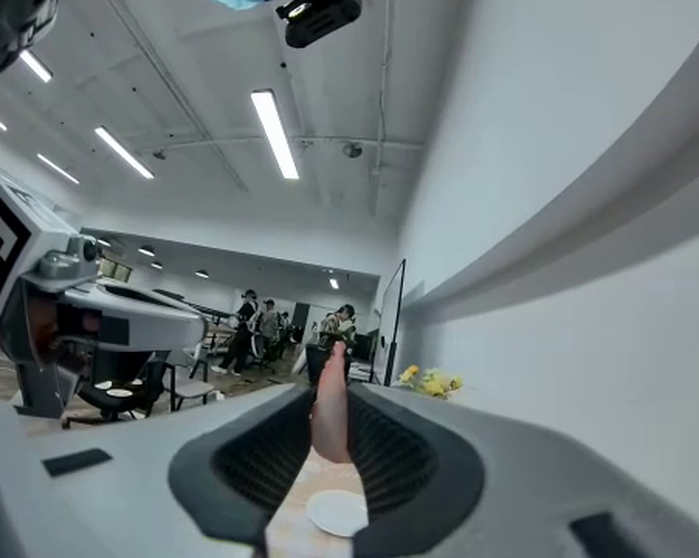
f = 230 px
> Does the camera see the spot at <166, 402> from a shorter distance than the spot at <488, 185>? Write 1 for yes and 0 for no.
0
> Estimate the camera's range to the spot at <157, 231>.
3.84 metres
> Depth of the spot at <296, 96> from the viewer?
1.91 metres
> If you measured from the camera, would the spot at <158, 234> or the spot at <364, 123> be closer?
the spot at <364, 123>
